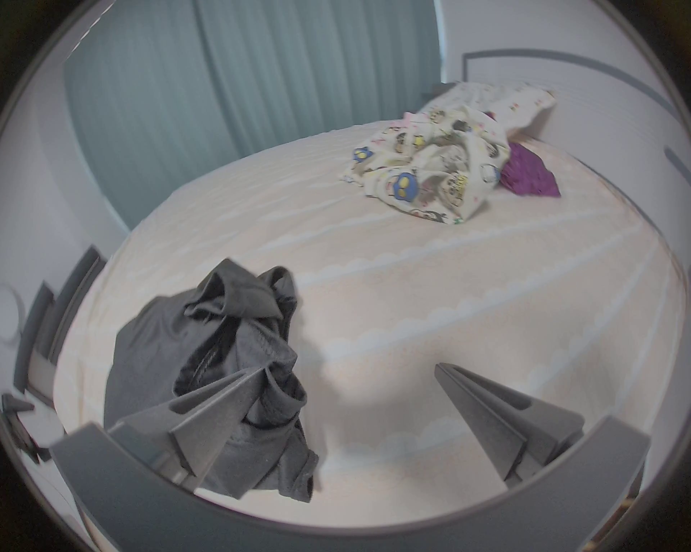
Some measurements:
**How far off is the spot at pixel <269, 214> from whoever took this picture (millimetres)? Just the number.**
300

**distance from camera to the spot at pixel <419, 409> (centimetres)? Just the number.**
10.0

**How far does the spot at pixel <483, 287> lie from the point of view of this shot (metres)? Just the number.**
0.146

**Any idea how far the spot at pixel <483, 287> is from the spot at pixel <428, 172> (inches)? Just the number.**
6.0

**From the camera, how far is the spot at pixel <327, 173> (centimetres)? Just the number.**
37.9

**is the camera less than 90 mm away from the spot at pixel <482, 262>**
No.

